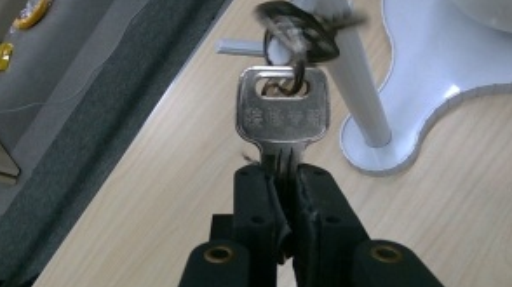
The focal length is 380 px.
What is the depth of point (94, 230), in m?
0.41
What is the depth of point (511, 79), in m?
0.26
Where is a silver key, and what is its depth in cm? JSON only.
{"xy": [281, 120], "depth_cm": 11.1}
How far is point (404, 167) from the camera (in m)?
0.29
